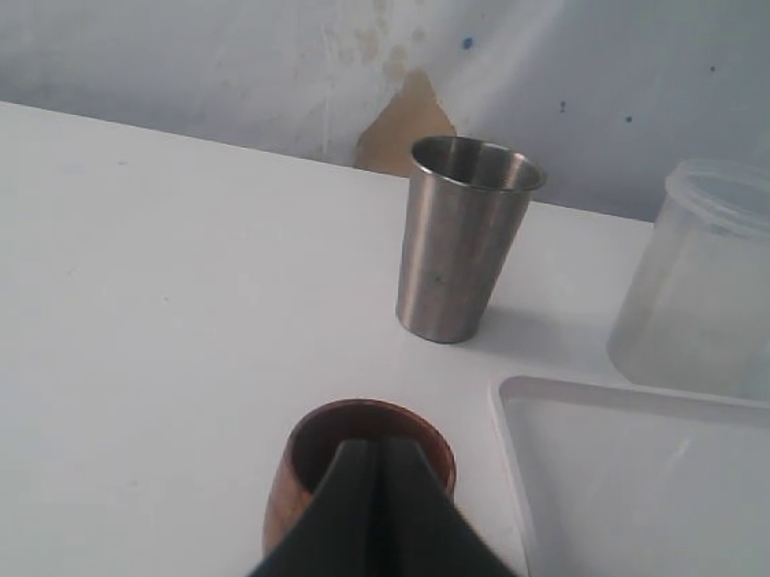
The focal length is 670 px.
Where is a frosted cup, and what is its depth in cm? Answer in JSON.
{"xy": [720, 274], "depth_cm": 41.4}
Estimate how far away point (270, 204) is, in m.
0.631
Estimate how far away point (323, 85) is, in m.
0.756
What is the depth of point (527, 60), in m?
0.720
